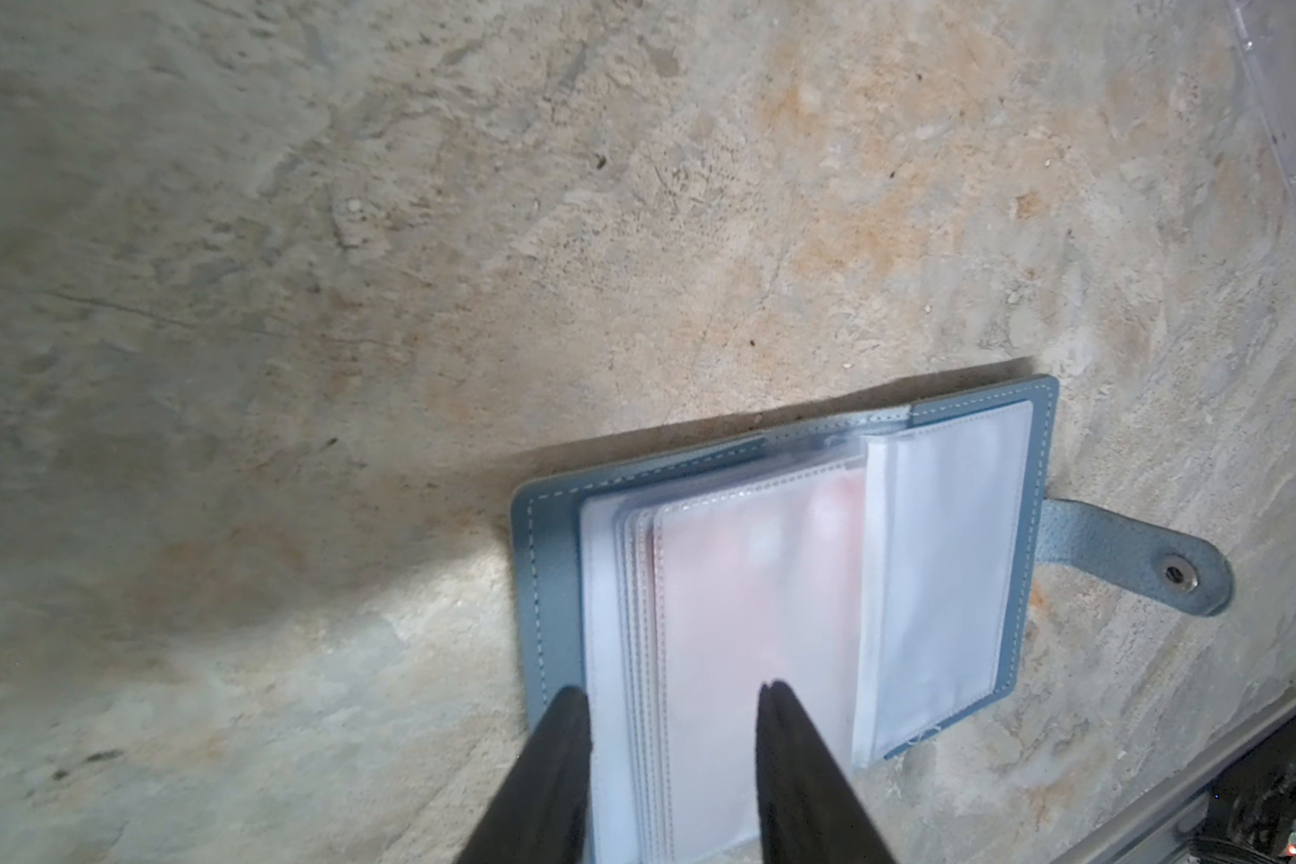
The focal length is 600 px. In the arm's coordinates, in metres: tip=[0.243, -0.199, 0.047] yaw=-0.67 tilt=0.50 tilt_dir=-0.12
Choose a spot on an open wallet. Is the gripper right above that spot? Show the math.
Open wallet: at (550, 591)
Spot straight below the gripper: (596, 604)
Gap right in the picture ≈ -0.009 m
Gap up in the picture ≈ 0.003 m
Picture right, in the arm's axes = (cos(yaw), sin(yaw)) = (cos(-0.67), sin(-0.67)) = (0.784, -0.621)
Picture up, in the arm's axes = (-sin(yaw), cos(yaw)) = (0.621, 0.784)
Move = gap right * picture right + gap up * picture up = -0.009 * (0.784, -0.621) + 0.003 * (0.621, 0.784) = (-0.005, 0.008) m
Target = tip + move = (0.243, -0.199) + (-0.005, 0.008) = (0.238, -0.191) m
Length of the move = sqrt((-0.005)^2 + 0.008^2) = 0.009 m
Lined up (within 0.02 m)? 0.009 < 0.02, so yes
